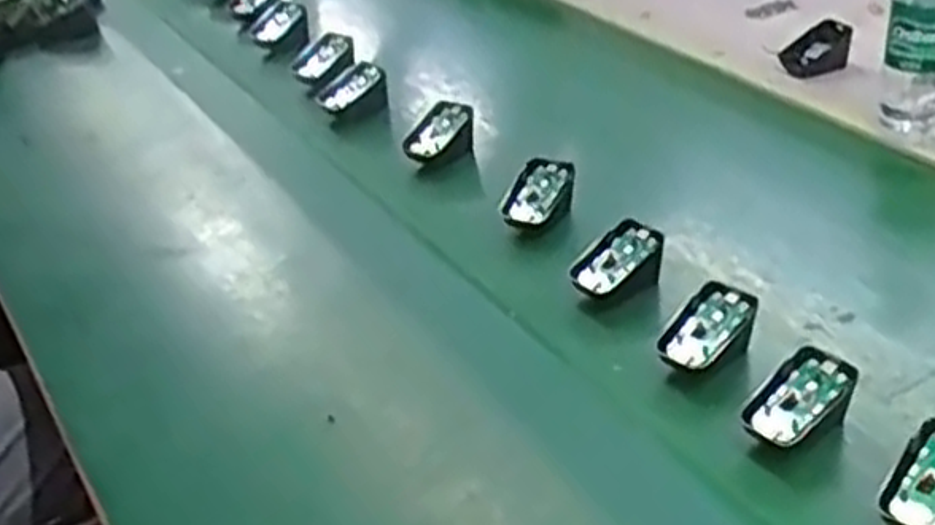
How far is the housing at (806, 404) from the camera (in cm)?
64.2
